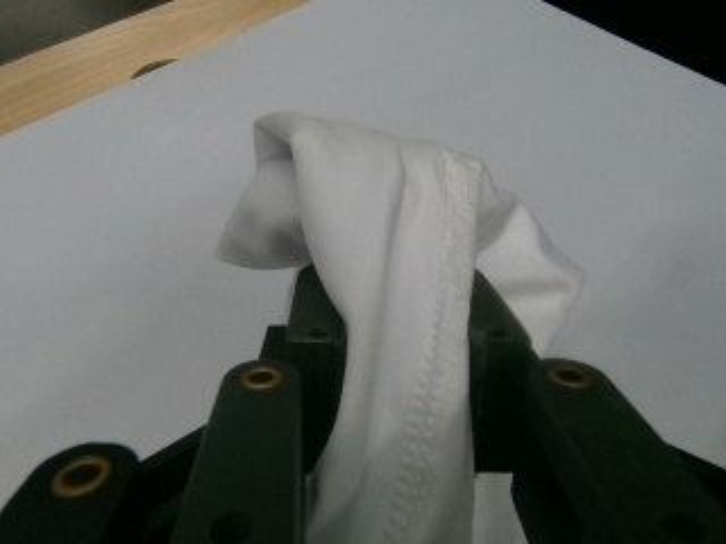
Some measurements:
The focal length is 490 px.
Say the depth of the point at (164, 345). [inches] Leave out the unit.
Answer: 7.4
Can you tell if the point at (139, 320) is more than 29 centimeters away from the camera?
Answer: No
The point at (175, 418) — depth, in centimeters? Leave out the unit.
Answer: 17.3
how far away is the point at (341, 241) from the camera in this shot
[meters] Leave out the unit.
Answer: 0.089
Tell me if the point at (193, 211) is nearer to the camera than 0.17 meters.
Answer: No
